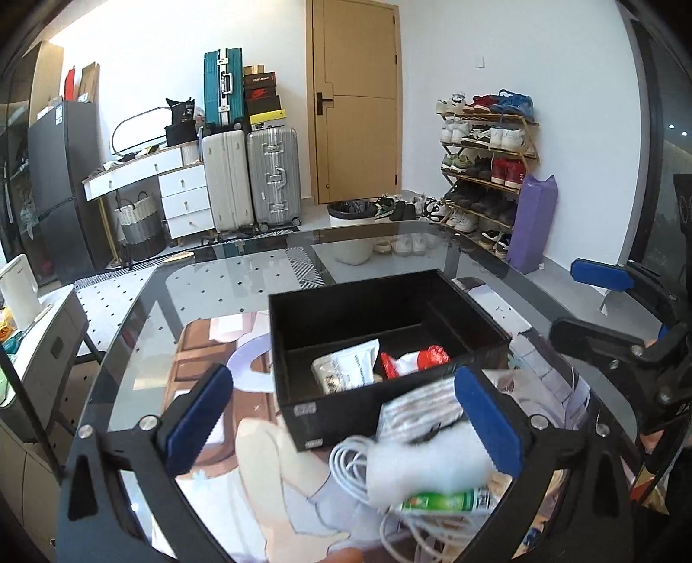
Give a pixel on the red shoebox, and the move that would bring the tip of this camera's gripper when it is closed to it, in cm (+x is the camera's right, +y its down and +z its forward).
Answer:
(261, 93), offset (-59.7, -141.7, 132.5)

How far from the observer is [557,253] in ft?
3.955

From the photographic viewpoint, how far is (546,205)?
1086 mm

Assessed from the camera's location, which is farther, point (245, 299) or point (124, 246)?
point (124, 246)

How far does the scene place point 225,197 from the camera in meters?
1.630

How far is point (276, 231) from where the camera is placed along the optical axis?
185.0 centimetres

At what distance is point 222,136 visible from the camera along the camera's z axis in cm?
140.1

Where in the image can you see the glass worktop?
(208, 295)

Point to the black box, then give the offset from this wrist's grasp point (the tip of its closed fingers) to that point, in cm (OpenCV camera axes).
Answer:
[472,323], offset (11.5, -0.3, 8.9)

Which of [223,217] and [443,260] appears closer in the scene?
[443,260]

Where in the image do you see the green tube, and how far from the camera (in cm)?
(446, 505), 9.9 cm

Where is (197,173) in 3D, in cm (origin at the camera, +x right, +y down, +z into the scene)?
(-100.3, -77.6, 148.2)

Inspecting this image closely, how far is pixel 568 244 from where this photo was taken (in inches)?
44.00

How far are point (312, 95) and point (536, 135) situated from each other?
178.4 cm

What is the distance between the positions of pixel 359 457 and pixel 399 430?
47 mm

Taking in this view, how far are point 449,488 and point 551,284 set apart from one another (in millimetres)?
1571

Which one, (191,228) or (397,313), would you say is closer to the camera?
(397,313)

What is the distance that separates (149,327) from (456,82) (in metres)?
2.307

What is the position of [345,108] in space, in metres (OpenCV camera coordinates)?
(0.008, -1.616, 2.006)

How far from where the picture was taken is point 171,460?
0.050 meters

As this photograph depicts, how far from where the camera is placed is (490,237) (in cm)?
149.3

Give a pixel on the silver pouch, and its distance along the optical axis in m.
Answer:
[346, 368], 0.233 m

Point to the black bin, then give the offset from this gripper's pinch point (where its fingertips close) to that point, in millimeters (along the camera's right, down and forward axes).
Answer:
(303, 409), offset (-25, 38, 15)
